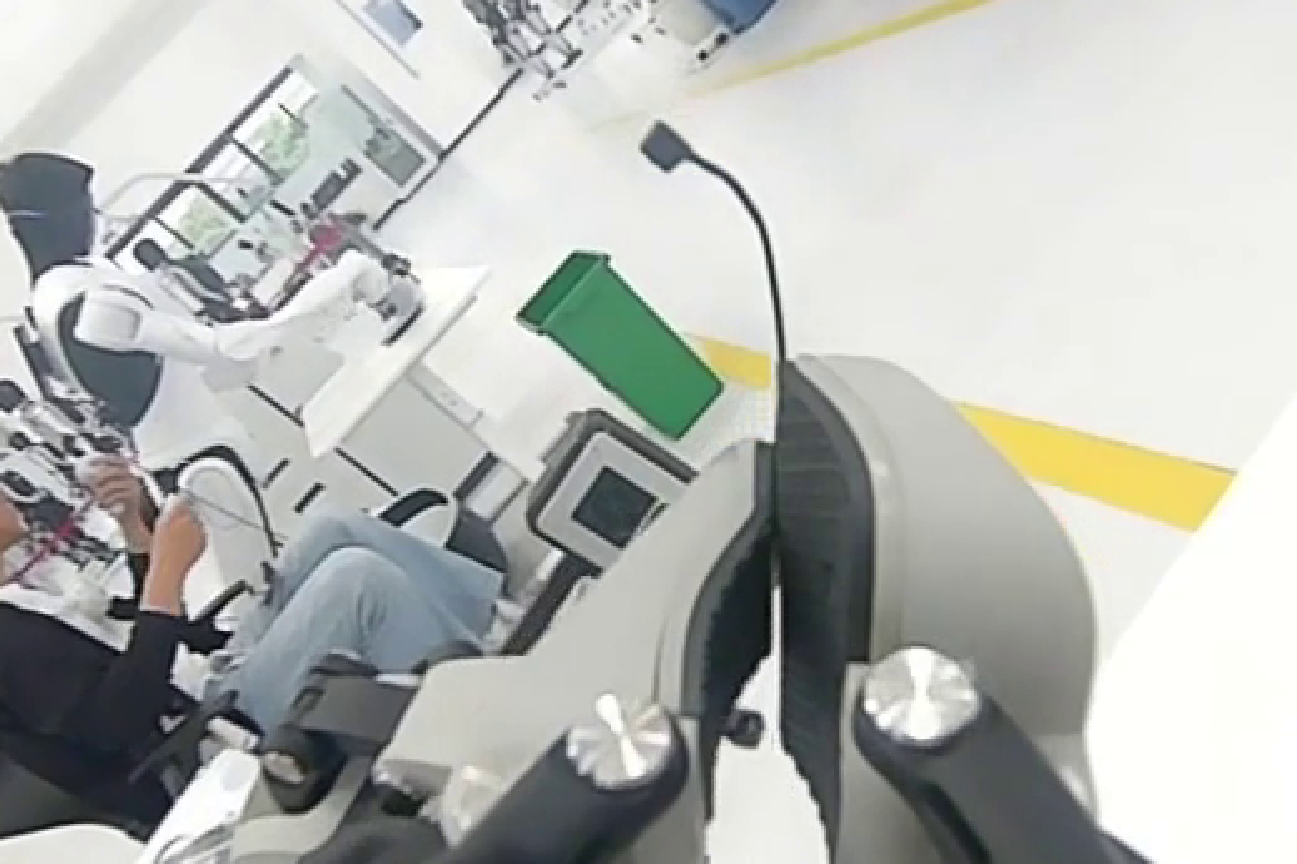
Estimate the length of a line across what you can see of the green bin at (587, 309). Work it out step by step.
Physical span: about 47.5 cm
Edges: (549, 276), (704, 407)
Span in pixels = sqrt((704 - 549)^2 + (407 - 276)^2) = 203 px
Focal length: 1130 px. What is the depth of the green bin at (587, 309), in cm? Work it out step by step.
Depth = focal length * physical span / span in pixels = 1130 * 47.5 / 203 = 264.4 cm
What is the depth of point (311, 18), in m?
5.95
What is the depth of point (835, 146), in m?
3.37
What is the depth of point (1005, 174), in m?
2.47
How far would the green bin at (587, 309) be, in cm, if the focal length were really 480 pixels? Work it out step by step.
Depth = focal length * physical span / span in pixels = 480 * 47.5 / 203 = 112.3 cm
